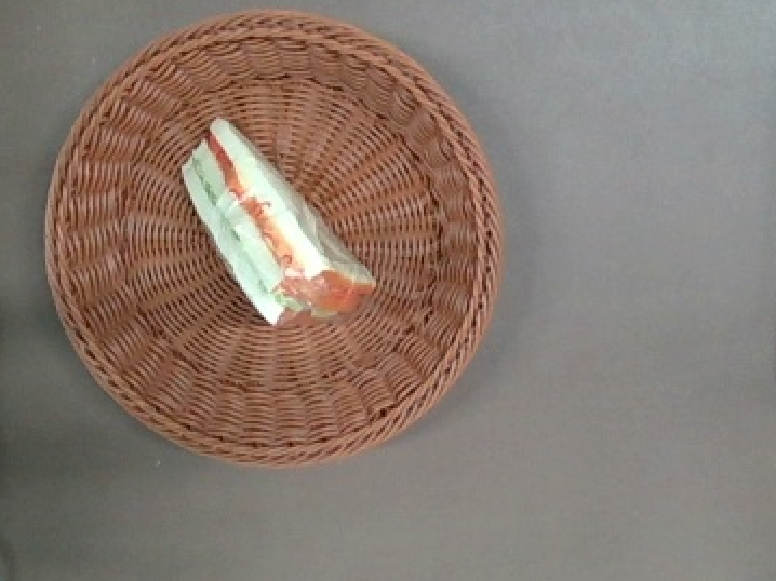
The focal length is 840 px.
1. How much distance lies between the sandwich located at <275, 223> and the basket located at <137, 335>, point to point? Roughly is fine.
about 6 inches
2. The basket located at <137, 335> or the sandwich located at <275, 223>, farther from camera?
the basket
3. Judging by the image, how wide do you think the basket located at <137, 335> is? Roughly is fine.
about 11 inches
